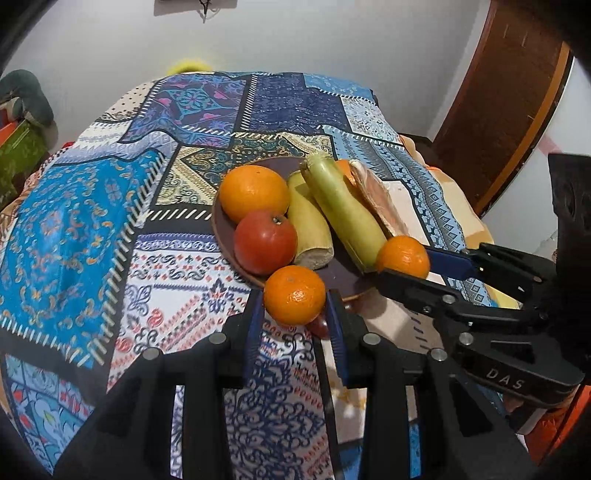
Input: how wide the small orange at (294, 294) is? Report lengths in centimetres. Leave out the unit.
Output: 3.1
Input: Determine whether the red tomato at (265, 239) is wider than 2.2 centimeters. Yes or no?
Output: Yes
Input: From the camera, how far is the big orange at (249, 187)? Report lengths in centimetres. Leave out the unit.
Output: 18.3
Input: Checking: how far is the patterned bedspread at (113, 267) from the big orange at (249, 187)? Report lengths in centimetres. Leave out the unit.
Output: 14.3
